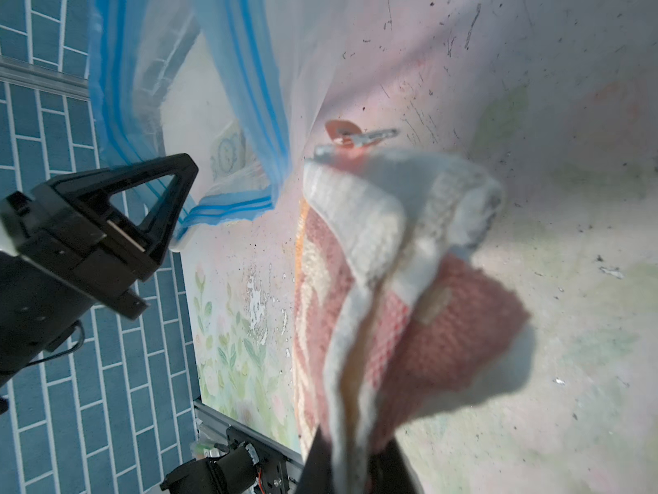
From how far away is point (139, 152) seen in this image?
0.192 metres

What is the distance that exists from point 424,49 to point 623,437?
30.5cm

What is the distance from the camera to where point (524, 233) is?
0.637 feet

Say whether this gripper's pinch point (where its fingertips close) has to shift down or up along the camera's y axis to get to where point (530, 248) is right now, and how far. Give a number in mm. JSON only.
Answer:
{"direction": "up", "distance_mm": 53}

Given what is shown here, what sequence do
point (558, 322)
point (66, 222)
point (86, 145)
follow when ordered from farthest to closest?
1. point (86, 145)
2. point (558, 322)
3. point (66, 222)

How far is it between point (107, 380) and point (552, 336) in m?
0.816

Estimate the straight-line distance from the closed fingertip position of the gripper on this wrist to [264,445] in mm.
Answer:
484

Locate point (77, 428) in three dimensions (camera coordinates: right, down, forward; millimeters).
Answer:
(-512, 347, 595)

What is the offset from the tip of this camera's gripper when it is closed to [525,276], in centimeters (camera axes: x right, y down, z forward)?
(13.9, -3.3, 10.2)

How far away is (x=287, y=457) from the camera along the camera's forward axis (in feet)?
1.434

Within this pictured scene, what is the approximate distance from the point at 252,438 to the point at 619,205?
59.2 centimetres

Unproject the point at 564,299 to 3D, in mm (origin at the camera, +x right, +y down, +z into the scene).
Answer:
(163, 34, 179)

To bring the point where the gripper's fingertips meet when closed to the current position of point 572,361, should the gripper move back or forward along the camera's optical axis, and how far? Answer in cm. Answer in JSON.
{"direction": "forward", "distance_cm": 8.4}

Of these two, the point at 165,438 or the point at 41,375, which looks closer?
the point at 41,375

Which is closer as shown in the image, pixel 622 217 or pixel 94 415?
pixel 622 217

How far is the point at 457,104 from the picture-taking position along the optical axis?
22.5 centimetres

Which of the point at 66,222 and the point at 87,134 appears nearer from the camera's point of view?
the point at 66,222

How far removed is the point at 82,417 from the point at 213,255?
415 mm

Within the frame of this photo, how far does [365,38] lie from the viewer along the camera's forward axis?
0.940 feet

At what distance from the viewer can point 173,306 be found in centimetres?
74.7

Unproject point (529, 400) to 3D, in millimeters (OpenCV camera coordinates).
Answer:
(153, 109, 197)

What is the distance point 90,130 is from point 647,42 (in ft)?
3.036

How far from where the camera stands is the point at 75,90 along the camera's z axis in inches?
26.67

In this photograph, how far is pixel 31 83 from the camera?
2.081 ft

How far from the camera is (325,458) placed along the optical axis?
0.218 feet

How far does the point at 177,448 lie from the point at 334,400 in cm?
84.7

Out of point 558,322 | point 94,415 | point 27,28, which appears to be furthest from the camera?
point 94,415
